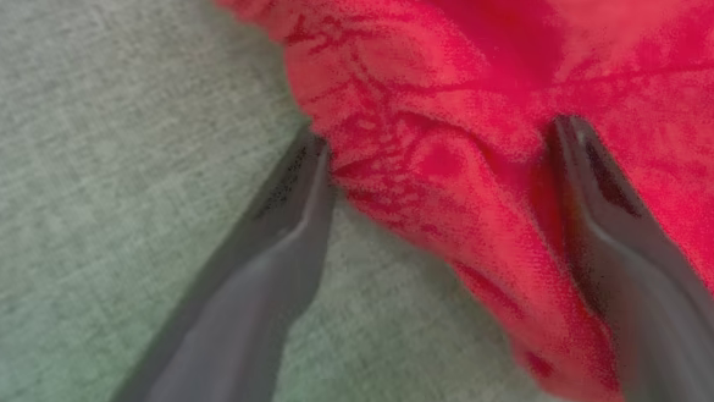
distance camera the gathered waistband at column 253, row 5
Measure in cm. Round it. Approximately 9 cm.
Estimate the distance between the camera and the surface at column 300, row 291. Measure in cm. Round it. Approximately 8 cm.
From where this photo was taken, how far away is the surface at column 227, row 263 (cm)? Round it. Approximately 8 cm.
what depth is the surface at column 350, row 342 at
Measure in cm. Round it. Approximately 10 cm.
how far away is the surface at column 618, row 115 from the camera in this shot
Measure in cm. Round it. Approximately 10 cm.
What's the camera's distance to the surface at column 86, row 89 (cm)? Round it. Approximately 9 cm.
